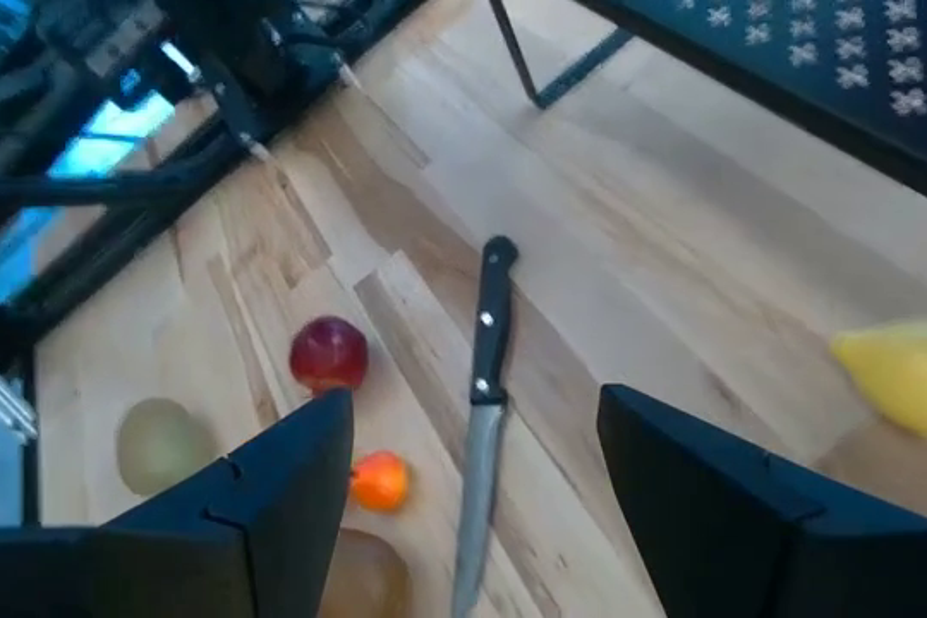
Input: The knife at pixel (478, 412): still ahead of the fingertips after they advance 40 cm in the direction they face?
Output: No
Input: Please tell me how far I should go up or down in the end effector's frame to center on the knife at pixel (478, 412). [centimeters]
Output: Jog 10.3 cm down.
